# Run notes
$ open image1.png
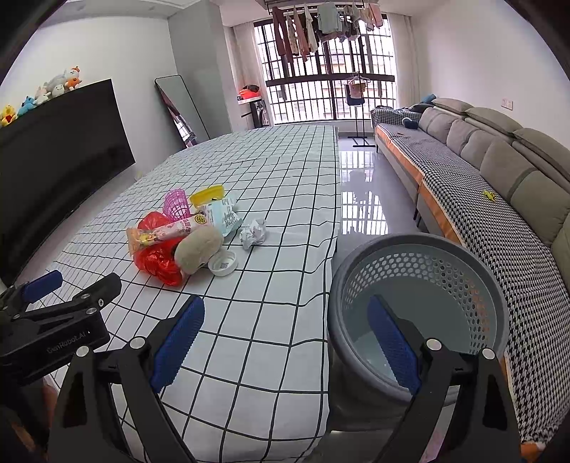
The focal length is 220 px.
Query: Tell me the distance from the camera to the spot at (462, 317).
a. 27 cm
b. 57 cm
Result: a
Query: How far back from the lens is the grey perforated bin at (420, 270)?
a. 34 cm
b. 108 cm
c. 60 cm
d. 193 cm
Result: a
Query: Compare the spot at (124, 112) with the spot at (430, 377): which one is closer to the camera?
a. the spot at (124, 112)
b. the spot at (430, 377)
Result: b
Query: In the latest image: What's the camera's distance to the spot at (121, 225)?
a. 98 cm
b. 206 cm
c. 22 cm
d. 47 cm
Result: d
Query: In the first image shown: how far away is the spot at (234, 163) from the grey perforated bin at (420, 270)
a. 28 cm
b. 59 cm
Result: b
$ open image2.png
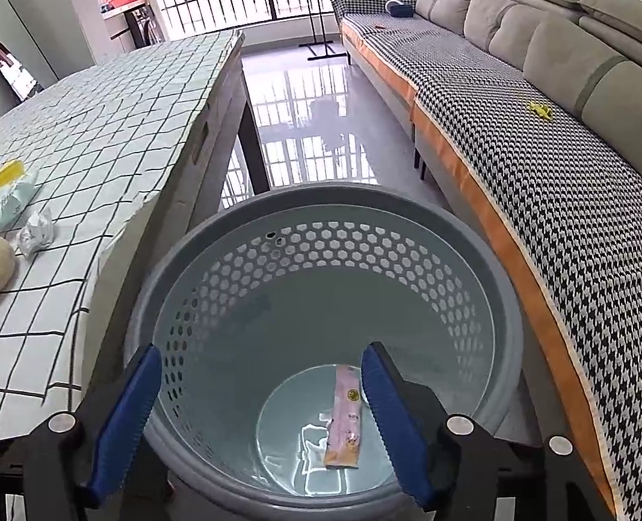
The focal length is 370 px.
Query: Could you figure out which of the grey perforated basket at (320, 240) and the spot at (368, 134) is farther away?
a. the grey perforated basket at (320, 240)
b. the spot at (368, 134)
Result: b
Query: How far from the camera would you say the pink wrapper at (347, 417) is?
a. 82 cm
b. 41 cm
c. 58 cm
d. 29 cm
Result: b
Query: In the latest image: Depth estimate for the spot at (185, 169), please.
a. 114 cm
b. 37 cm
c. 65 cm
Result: b
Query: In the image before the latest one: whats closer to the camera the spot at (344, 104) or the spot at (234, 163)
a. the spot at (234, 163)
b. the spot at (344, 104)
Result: a
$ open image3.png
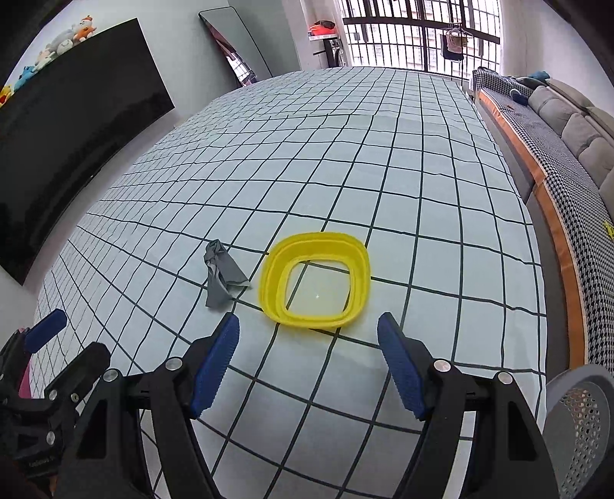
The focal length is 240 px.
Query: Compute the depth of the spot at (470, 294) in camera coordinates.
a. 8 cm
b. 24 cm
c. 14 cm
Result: c
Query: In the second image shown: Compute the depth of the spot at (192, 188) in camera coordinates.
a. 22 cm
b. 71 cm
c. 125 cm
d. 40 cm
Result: d
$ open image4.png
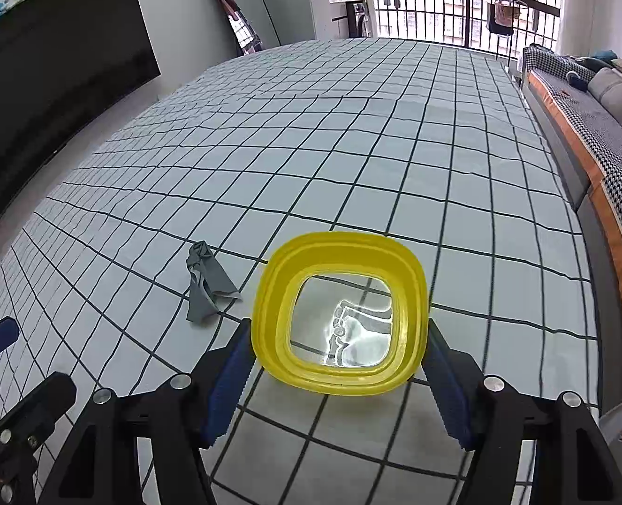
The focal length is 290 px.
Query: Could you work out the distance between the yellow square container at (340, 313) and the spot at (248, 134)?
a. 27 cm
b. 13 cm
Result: a
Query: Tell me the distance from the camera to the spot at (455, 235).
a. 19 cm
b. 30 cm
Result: a
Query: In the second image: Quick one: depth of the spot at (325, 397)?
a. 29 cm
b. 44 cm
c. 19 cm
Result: b
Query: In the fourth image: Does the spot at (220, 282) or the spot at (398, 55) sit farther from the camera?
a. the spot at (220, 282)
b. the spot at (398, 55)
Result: b
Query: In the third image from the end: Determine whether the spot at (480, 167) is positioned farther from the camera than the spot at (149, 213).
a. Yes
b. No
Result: a
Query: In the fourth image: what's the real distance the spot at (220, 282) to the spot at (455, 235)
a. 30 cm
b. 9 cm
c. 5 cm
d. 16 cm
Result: d
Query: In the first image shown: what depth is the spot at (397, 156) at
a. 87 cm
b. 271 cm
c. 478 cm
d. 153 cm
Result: d
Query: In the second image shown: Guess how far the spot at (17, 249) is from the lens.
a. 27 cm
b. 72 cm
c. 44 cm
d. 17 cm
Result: a
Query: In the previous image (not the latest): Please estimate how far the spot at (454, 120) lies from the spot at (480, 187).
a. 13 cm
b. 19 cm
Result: b
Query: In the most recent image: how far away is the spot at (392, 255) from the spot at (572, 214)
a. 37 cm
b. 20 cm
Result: b
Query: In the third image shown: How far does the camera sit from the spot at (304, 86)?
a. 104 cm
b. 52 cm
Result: b
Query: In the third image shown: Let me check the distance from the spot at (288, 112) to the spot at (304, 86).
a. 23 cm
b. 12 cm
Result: a
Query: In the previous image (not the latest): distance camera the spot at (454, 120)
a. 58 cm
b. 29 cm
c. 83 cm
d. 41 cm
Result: b
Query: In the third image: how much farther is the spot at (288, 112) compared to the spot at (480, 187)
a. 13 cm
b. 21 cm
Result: b
